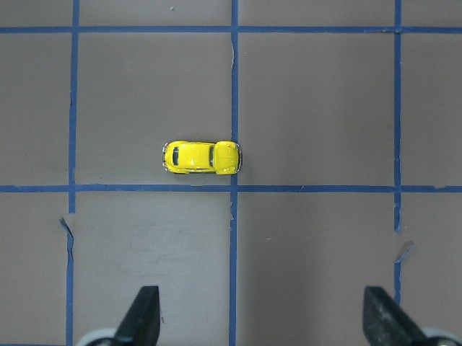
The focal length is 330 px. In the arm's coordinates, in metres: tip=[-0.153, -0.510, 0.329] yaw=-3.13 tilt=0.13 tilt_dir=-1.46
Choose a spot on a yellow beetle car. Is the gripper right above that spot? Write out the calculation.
Yellow beetle car: at (183, 158)
Where the gripper would land: (244, 219)
Error right in the image ≈ -0.084 m
Error up in the image ≈ 0.089 m
Image right, in the arm's axes = (cos(yaw), sin(yaw)) = (cos(-3.13), sin(-3.13)) = (-1.000, -0.012)
Image up, in the arm's axes = (-sin(yaw), cos(yaw)) = (0.012, -1.000)
Move = error right × image right + error up × image up = -0.084 × (-1.000, -0.012) + 0.089 × (0.012, -1.000) = (0.085, -0.088) m
Target = tip + move = (-0.153, -0.510) + (0.085, -0.088) = (-0.068, -0.598) m
Length of the move = √(0.085² + (-0.088)²) = 0.122 m
Lined up (within 0.02 m)? 0.122 ≥ 0.02, so no
